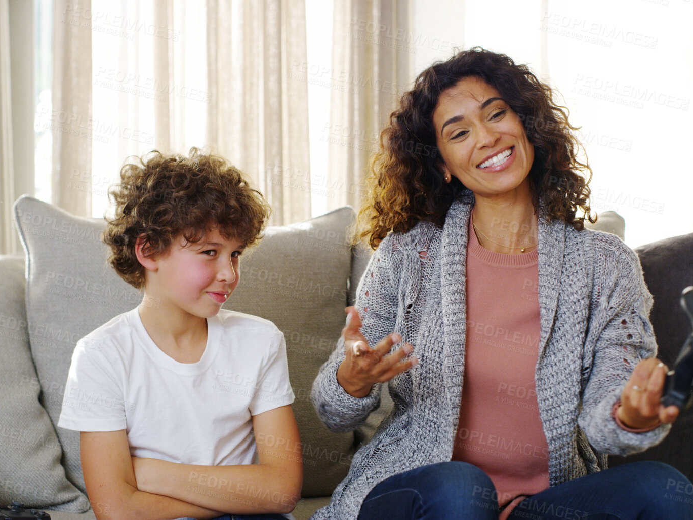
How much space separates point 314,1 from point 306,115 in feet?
1.59

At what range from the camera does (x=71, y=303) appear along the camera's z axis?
1470 millimetres

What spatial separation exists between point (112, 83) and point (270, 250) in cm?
128

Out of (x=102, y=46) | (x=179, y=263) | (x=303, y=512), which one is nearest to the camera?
(x=179, y=263)

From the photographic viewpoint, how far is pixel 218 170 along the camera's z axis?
124 cm

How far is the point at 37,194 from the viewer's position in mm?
2564

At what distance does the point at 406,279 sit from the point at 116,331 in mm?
497

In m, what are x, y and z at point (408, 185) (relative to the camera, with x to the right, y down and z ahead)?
(0.12, -0.14, 1.38)

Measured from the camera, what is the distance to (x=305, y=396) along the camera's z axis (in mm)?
1523

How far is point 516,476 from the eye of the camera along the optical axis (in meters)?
1.19

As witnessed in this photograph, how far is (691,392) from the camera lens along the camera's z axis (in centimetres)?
85

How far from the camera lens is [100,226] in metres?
1.53

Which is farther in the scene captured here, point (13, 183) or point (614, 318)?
point (13, 183)

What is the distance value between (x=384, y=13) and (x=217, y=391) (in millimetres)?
2160

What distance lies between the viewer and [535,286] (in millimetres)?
1242

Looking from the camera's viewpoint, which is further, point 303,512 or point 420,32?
point 420,32

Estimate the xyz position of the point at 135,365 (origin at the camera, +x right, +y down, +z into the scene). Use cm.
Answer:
(-34, 17, 117)

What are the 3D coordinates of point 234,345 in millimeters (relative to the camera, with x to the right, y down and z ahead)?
(-192, 146, 1238)

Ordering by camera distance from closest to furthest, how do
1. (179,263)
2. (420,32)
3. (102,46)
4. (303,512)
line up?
(179,263) < (303,512) < (102,46) < (420,32)

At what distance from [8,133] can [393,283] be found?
177 centimetres

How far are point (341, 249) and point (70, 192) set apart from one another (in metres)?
1.22

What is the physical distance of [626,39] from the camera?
3049 mm

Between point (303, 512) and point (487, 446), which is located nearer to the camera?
point (487, 446)
